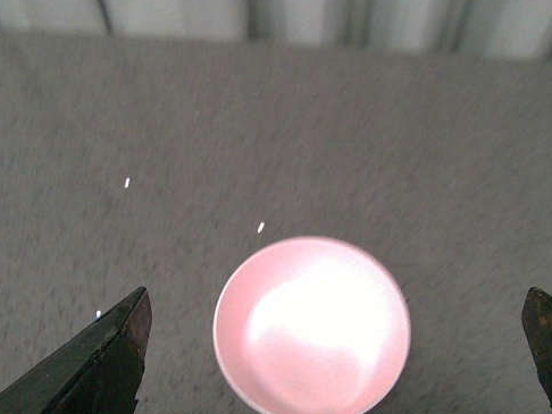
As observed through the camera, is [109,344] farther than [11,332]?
No

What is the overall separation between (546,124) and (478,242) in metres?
0.187

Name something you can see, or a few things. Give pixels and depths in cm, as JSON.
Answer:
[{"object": "bowl", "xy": [270, 376], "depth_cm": 29.8}]

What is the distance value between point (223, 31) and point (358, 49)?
167mm

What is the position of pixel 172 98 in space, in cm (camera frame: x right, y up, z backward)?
(-11.2, 11.8, -49.0)

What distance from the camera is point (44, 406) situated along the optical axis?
0.067 meters

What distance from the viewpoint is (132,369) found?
9.1cm

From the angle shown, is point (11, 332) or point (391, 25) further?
point (391, 25)

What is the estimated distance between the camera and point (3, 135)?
0.459m

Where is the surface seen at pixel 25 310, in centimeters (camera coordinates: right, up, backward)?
(-18.3, -7.5, -33.6)

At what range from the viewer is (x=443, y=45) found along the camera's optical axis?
0.549m

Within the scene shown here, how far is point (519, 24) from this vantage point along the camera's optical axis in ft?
1.665

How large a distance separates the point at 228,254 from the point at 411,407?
0.171 m

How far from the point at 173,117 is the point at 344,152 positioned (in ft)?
0.592

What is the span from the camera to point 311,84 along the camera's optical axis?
0.505 meters

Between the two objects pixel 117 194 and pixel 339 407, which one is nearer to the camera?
pixel 339 407

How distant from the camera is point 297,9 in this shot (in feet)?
1.697

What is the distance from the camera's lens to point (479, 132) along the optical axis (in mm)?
448
